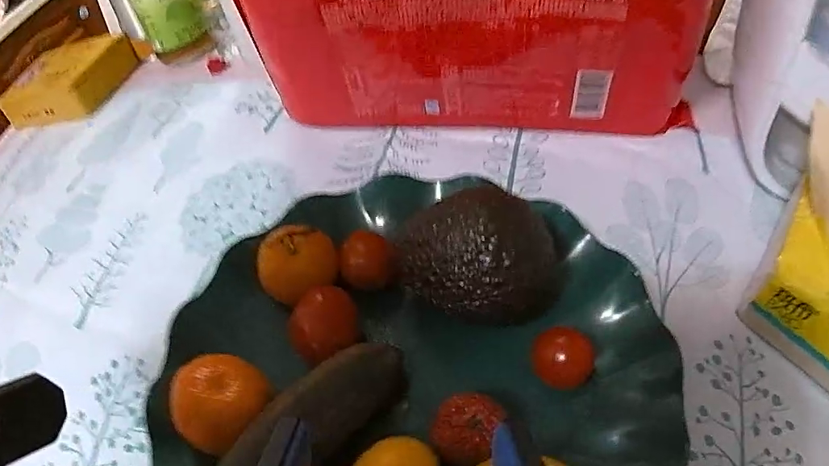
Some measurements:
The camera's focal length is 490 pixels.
- In this image, is the avocado at (476, 253) narrower than 17 centimetres? Answer yes or no.
- Yes
- depth from camera for the dark green plate at (620, 431)
Measure in cm.
- Approx. 18.7 centimetres
- Find the distance between the avocado at (476, 253) and the dark green plate at (620, 431). Measure in cm.
- Approx. 9.7 centimetres
